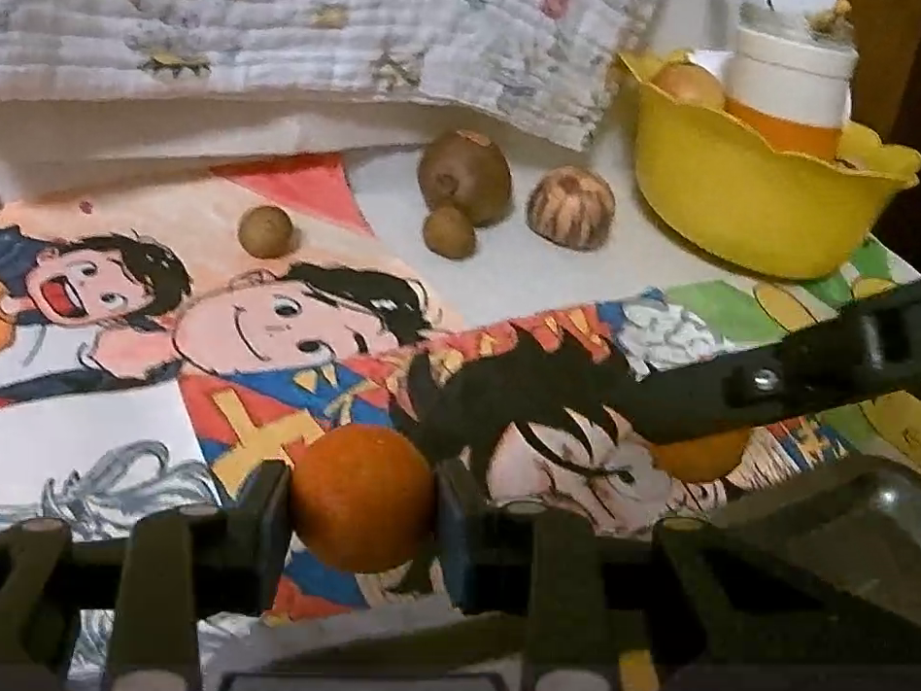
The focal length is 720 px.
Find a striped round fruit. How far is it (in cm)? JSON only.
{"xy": [571, 207], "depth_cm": 40.0}
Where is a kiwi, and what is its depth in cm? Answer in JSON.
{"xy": [464, 176], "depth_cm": 40.2}
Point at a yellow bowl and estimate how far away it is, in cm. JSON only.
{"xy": [764, 205], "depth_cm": 36.8}
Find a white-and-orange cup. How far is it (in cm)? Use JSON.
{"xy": [793, 88], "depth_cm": 35.9}
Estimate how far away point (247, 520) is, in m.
0.111
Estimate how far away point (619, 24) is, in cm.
41.7
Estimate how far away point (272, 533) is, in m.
0.115
